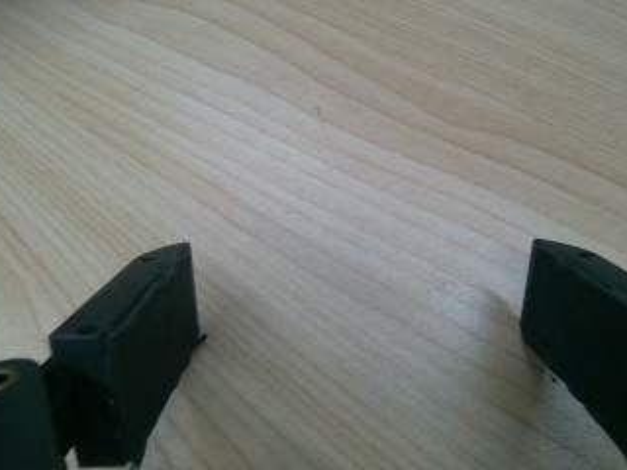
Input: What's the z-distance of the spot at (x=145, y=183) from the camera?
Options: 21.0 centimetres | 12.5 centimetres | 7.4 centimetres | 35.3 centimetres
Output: 12.5 centimetres
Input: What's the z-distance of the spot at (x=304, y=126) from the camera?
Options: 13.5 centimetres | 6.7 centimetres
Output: 13.5 centimetres
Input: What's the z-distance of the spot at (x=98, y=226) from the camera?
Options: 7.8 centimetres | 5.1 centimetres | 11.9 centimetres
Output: 11.9 centimetres
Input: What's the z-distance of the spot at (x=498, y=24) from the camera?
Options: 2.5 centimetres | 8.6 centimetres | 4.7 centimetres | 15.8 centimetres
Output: 15.8 centimetres
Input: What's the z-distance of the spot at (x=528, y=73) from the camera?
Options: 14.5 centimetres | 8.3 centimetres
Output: 14.5 centimetres
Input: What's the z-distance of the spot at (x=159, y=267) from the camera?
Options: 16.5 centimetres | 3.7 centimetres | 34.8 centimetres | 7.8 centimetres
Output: 7.8 centimetres
